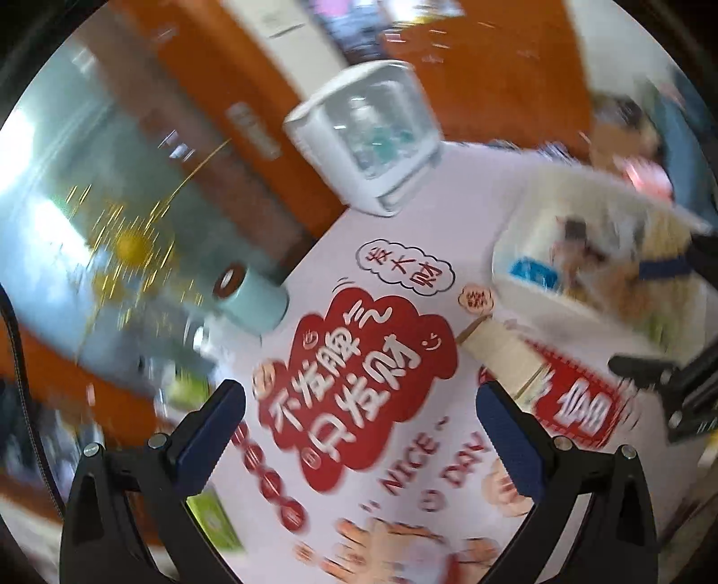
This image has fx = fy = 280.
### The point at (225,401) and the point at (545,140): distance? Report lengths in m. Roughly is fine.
approx. 2.10 m

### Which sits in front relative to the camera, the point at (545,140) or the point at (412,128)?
the point at (412,128)

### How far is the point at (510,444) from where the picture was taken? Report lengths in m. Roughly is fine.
approx. 0.07 m

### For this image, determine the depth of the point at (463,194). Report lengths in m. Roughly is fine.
approx. 0.50 m

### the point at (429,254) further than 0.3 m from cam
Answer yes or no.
yes

